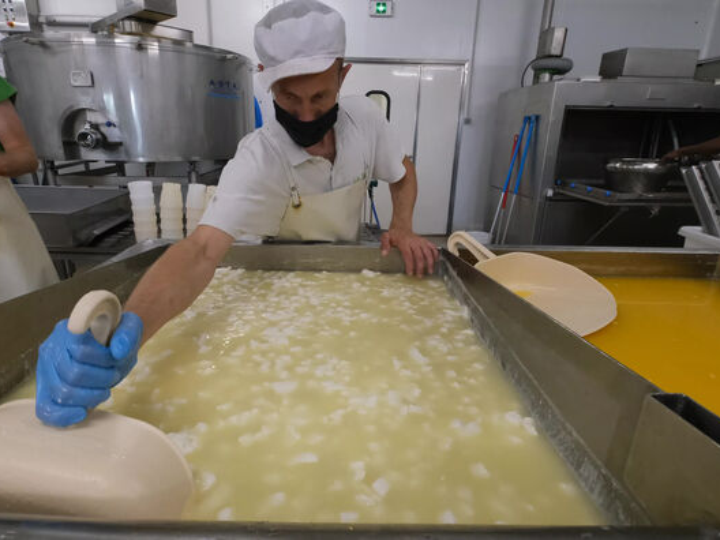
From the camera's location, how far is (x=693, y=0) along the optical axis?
489cm

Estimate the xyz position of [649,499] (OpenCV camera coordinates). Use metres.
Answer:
(0.37, 0.29, 0.57)

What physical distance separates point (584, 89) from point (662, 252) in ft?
8.52

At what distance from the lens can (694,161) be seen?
3.37 metres

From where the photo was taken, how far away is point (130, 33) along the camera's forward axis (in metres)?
2.75

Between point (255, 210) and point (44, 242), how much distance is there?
1327mm

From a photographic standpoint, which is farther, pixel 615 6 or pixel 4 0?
pixel 615 6

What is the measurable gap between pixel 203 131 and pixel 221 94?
1.03ft

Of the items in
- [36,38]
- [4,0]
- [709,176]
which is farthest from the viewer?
[4,0]

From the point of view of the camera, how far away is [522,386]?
0.93m

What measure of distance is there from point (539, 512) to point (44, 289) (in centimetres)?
109

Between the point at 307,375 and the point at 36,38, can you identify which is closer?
the point at 307,375

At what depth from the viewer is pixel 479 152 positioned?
5273 millimetres

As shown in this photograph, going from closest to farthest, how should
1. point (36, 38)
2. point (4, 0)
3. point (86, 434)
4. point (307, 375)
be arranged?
point (86, 434)
point (307, 375)
point (36, 38)
point (4, 0)

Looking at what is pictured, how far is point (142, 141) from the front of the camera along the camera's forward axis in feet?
8.85

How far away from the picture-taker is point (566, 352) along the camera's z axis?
782 millimetres

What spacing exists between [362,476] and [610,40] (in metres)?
5.79

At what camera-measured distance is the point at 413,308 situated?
1.34 m

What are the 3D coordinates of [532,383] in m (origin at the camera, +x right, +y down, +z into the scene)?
(0.34, 0.23, 0.90)

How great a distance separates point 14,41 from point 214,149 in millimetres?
1316

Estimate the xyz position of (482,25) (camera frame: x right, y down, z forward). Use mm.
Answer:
(1318, -2671, 4825)

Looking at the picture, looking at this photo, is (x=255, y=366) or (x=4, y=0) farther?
(x=4, y=0)

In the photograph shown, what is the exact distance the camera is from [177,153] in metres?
2.81
